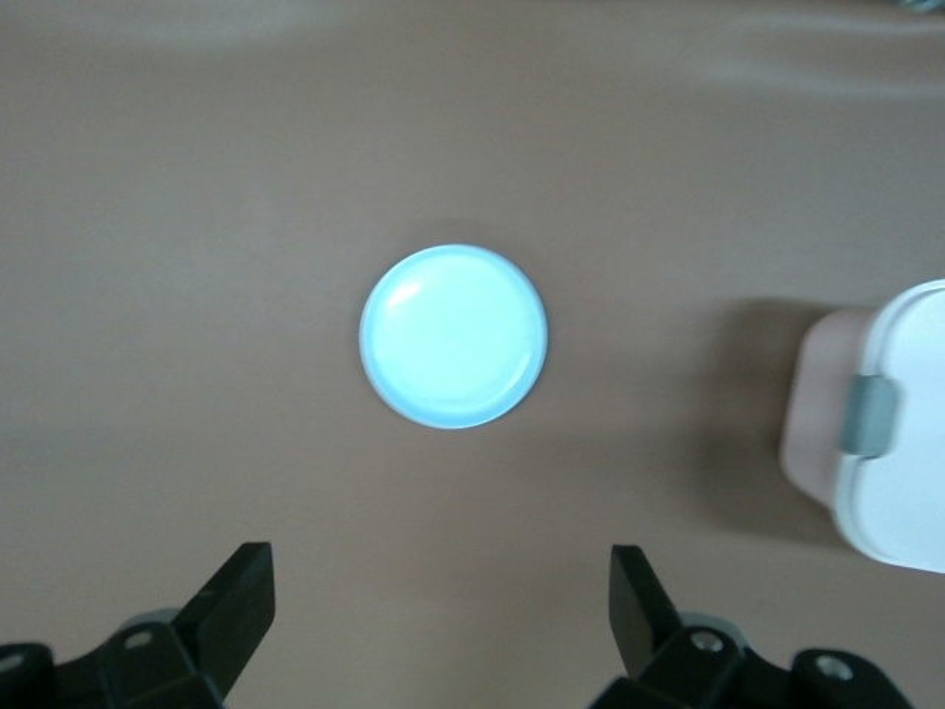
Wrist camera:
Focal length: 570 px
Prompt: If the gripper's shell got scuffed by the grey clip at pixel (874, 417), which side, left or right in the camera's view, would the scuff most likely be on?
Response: right

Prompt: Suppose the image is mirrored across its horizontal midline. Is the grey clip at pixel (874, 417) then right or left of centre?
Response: right

